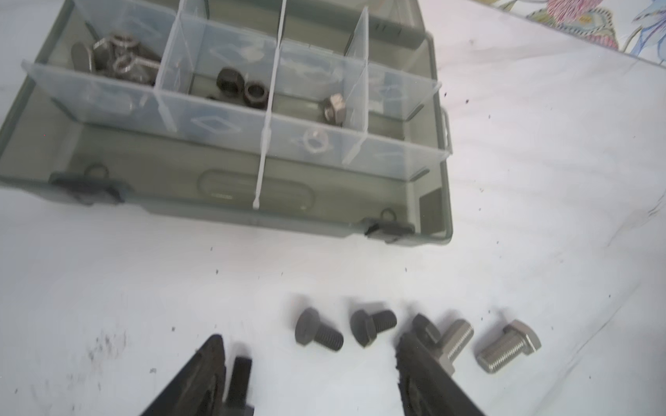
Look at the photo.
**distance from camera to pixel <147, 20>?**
Estimated at 18.1 centimeters.

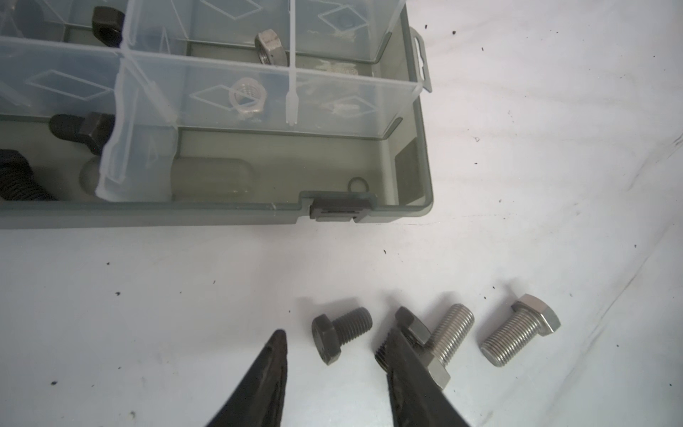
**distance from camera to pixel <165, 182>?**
Estimated at 14.0 centimeters.

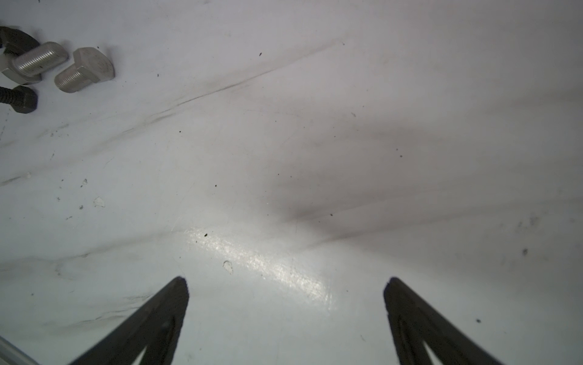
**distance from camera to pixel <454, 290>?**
Estimated at 13.2 centimeters.

